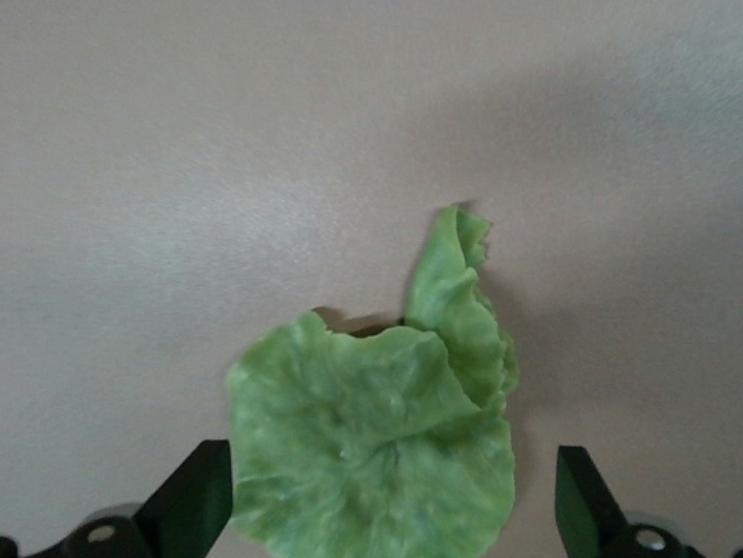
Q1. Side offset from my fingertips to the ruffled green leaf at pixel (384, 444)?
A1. Left by 0.6 cm.

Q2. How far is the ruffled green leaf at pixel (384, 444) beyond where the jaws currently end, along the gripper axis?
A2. Roughly 3.0 cm.

